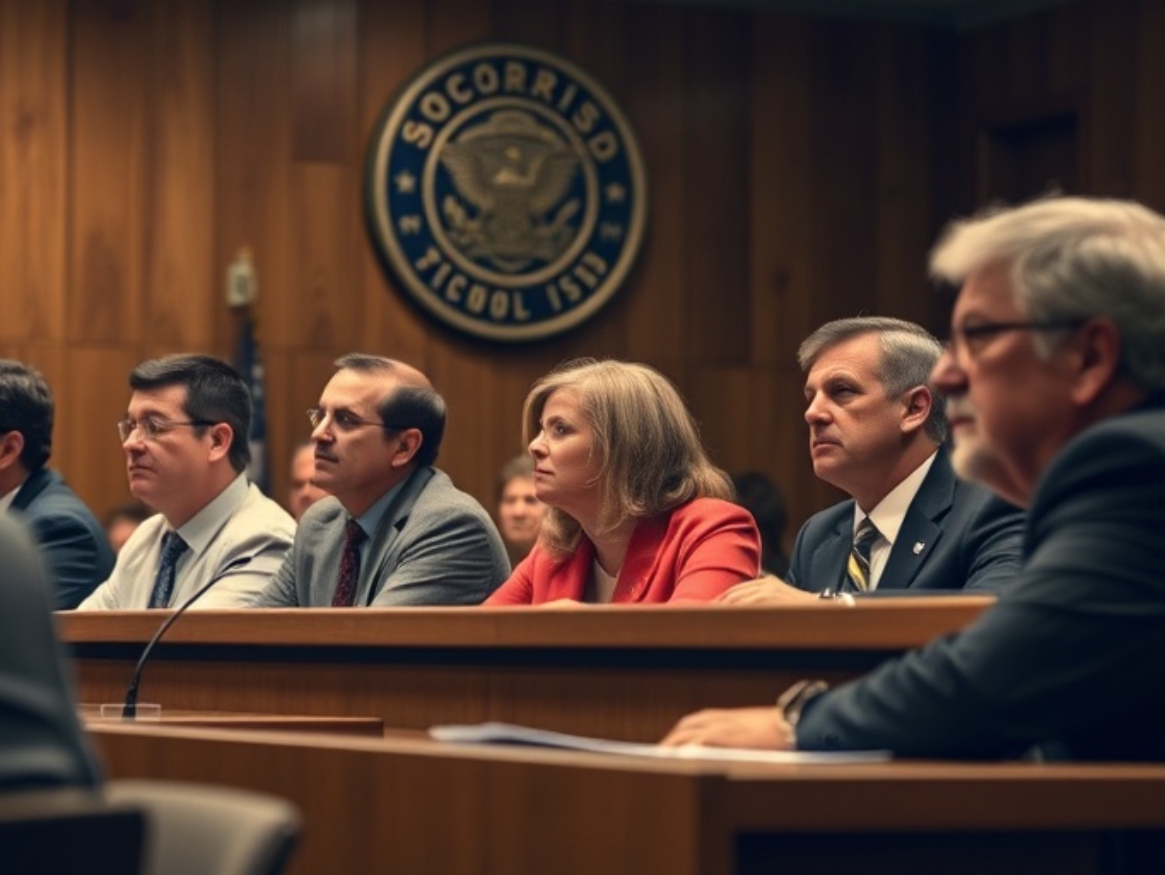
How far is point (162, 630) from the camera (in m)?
3.452
